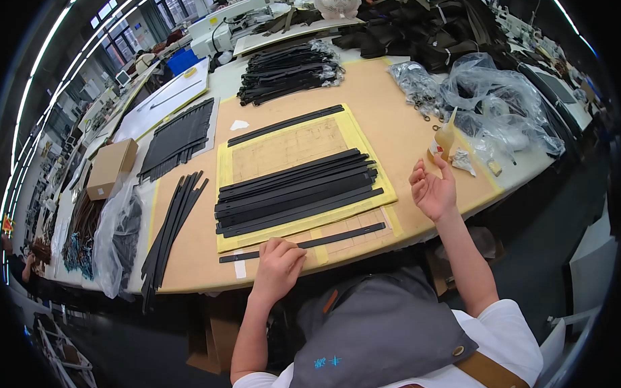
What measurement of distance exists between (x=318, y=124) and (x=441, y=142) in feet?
1.215

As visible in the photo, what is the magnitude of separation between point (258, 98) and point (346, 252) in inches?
25.93

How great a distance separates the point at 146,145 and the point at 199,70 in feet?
2.034

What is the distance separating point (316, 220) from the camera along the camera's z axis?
47.6cm

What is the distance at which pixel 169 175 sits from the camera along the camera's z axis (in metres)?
0.654

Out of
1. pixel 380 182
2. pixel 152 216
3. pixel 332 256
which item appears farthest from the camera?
pixel 152 216

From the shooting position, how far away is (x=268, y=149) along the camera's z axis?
2.000 feet

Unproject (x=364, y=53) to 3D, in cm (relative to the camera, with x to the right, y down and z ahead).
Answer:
(25.9, -66.7, 79.1)

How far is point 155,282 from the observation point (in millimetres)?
447

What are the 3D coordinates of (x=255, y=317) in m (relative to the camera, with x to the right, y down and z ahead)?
(-0.103, 0.233, 0.330)

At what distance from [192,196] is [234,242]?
247 mm

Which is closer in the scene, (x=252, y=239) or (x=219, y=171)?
(x=252, y=239)

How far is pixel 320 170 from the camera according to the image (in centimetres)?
52.4

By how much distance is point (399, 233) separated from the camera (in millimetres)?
425

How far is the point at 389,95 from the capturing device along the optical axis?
662 millimetres

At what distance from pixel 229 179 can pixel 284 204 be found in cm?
21.1

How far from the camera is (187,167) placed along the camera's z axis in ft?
2.158

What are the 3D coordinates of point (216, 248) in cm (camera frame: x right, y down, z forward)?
(-24.1, 14.1, 48.2)

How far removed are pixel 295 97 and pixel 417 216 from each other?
59.4 cm

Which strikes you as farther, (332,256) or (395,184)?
(395,184)

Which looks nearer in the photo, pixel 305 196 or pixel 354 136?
pixel 305 196

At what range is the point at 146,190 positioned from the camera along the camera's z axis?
0.649 m

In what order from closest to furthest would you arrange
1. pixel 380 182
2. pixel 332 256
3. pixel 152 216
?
pixel 332 256 → pixel 380 182 → pixel 152 216
